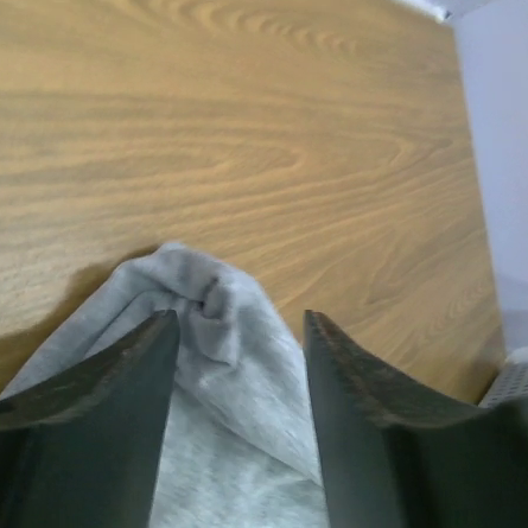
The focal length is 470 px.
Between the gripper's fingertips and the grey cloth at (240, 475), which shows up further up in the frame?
the gripper's fingertips

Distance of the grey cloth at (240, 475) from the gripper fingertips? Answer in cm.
roughly 10.1 centimeters

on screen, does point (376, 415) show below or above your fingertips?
below

